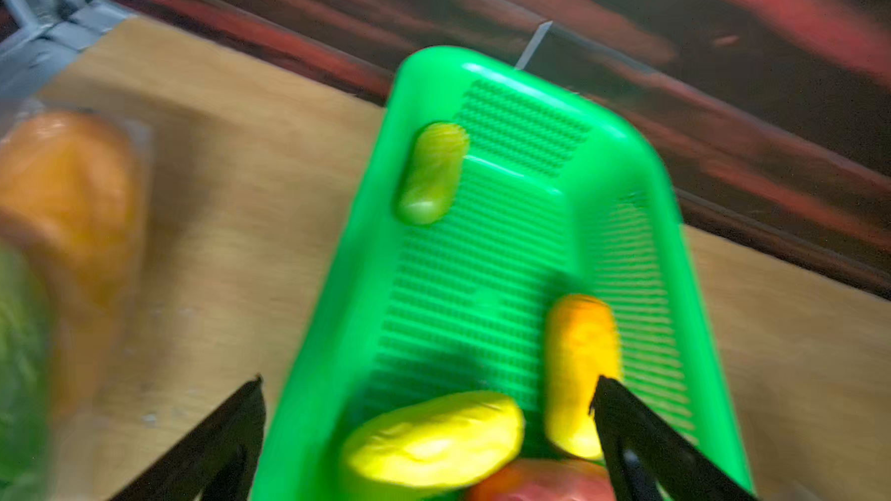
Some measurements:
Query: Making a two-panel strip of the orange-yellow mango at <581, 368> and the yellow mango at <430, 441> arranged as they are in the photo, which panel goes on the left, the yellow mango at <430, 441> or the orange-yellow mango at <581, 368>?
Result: the yellow mango
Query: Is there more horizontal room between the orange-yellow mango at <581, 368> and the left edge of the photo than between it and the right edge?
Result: yes
